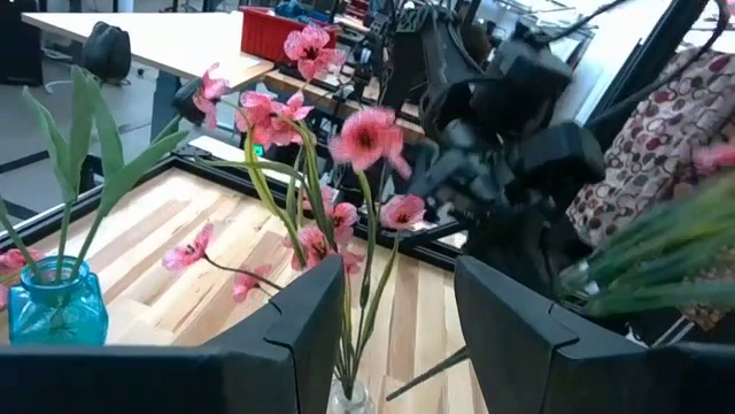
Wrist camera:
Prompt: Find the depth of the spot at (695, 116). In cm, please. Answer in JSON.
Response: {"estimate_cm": 253.2}

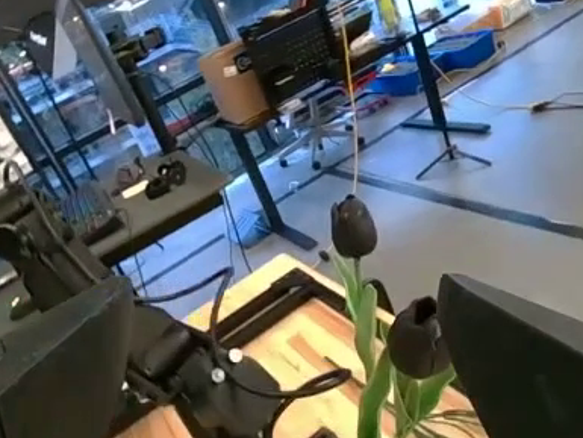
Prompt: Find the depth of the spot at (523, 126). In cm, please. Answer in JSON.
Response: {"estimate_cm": 303.0}

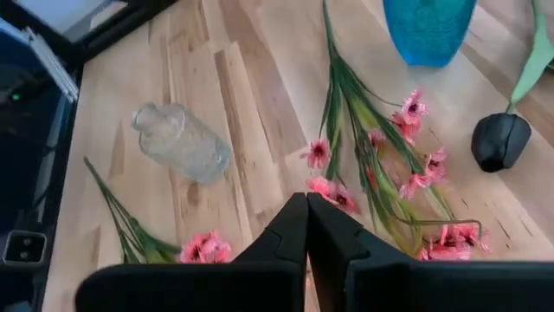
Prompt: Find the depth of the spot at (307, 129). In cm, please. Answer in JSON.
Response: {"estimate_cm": 31.4}

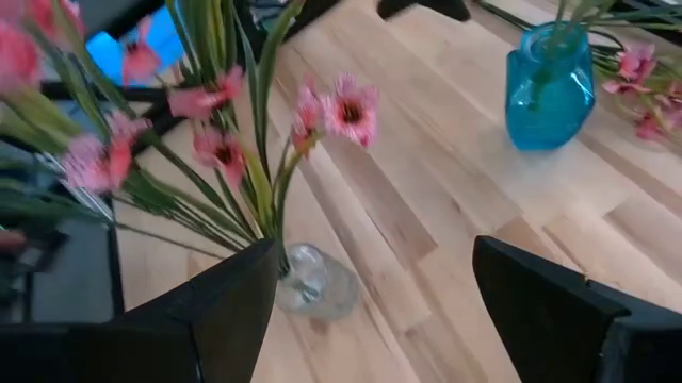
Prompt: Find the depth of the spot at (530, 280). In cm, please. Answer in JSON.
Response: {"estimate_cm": 7.7}

